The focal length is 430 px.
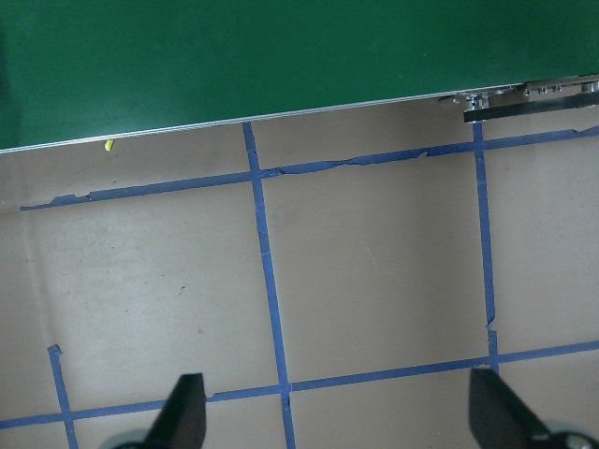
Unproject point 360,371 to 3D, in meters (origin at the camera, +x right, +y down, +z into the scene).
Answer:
(0.065, 0.167, 0.488)

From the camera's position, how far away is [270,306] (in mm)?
476

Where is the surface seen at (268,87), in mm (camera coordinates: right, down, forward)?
(-30, -118, 373)

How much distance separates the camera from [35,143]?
0.371 meters

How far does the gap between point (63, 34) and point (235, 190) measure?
0.204 metres

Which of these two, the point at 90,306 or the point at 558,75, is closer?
the point at 558,75

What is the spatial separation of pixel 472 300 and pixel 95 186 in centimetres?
42.5

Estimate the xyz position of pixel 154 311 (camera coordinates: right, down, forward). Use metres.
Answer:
(-0.162, 0.097, 0.474)

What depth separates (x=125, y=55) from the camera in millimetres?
367

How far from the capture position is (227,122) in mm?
377

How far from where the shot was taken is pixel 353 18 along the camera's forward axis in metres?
0.371

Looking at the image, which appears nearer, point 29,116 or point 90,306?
point 29,116

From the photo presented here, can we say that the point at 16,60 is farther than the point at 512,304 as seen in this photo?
No

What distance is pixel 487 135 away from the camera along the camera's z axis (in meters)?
0.459

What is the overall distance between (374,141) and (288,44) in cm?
14.0

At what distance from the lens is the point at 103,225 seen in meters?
0.460

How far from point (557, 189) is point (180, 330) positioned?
43.9 centimetres

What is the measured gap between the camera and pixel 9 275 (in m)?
0.464

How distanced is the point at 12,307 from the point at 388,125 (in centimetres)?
45.0

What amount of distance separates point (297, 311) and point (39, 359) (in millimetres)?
290

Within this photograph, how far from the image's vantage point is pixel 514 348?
0.489m
